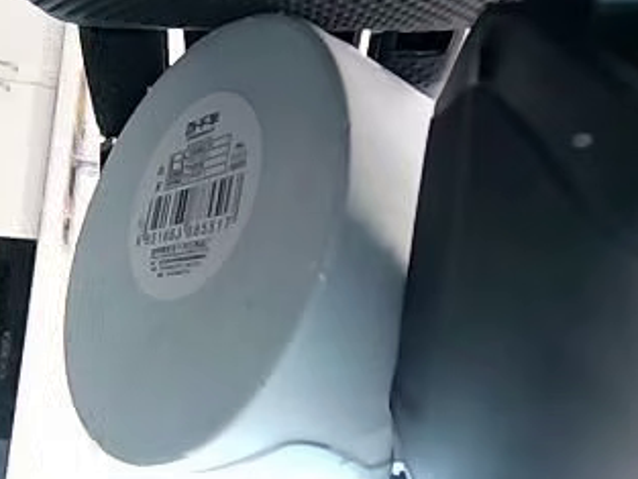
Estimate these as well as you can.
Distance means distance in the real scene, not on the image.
The distance separating the spot at pixel (x=394, y=408) and the spot at pixel (x=410, y=56) is roughly 75 millimetres.
Measured from the camera, the spot at pixel (x=439, y=54) sits behind the spot at pixel (x=353, y=282) by 53 millimetres.
From the viewpoint of this photo, the spot at pixel (x=410, y=56) is 119 millimetres away.
From the look of it, the spot at pixel (x=414, y=102) is 80 millimetres from the camera.
Measured from the camera, the spot at pixel (x=394, y=408) is 69 millimetres away.
